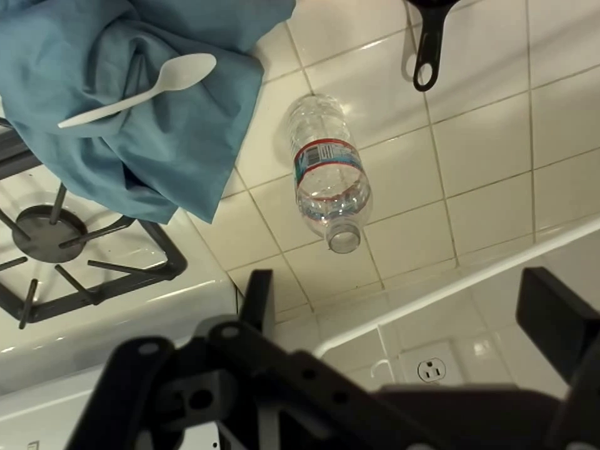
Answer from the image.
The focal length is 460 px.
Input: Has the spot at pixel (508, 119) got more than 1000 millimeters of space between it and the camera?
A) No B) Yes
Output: A
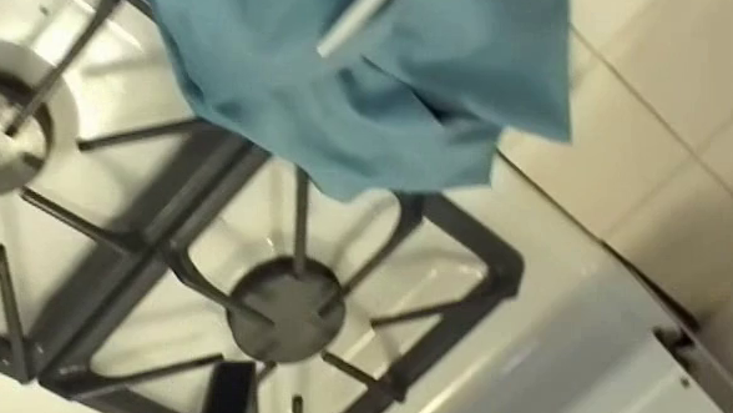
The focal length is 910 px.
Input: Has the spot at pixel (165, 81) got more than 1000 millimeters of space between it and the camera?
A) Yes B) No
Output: B
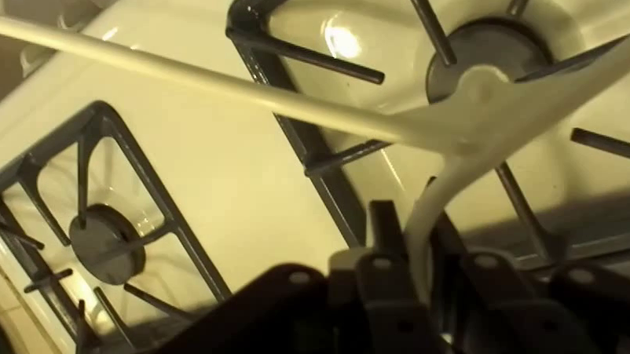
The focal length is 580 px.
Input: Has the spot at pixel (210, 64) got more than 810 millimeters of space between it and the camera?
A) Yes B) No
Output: B
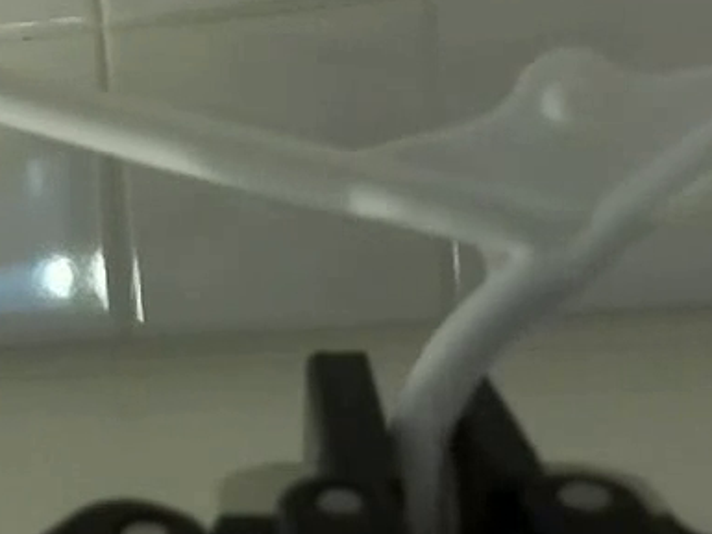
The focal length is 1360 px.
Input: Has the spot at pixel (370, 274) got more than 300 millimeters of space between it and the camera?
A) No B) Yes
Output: B
